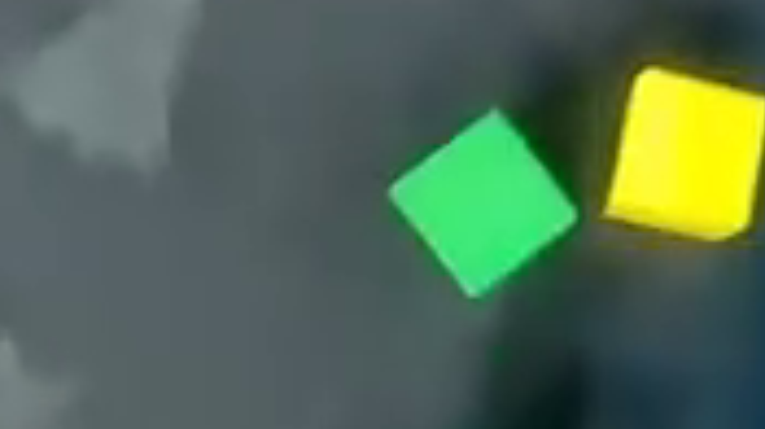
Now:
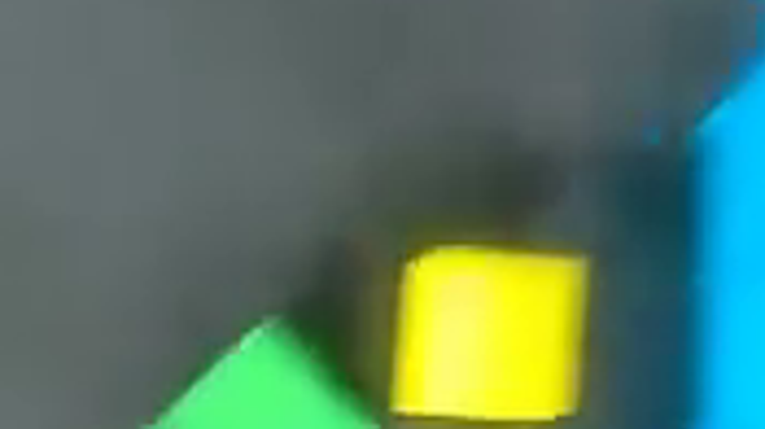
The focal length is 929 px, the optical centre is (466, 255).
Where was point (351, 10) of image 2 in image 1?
out of view
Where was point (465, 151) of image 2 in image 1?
[684, 0]
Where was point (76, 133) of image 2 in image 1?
out of view
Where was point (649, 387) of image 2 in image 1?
out of view
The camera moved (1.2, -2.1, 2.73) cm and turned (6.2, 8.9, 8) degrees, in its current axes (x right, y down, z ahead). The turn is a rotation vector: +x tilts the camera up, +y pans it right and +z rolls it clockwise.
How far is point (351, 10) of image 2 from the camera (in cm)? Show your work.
Same point in image 1: out of view, so can't triangulate
Estimated depth ≈ 21.8 cm
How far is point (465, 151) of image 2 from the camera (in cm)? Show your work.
Same point in image 1: (684, 0)
Lens distortion: too large to triangulate
Estimated depth ≈ 21.4 cm
